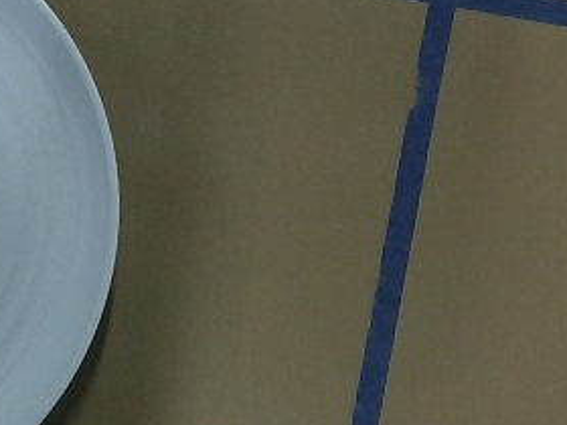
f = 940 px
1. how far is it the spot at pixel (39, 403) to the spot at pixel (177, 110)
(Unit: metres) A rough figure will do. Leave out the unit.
0.12
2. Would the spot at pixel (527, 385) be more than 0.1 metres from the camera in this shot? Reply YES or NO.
YES.
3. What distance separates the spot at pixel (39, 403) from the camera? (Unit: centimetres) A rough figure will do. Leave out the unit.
33
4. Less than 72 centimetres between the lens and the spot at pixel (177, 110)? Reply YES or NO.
YES.
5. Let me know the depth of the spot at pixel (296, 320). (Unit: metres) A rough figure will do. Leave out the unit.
0.36
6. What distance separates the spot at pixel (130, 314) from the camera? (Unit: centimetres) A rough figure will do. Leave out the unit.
35
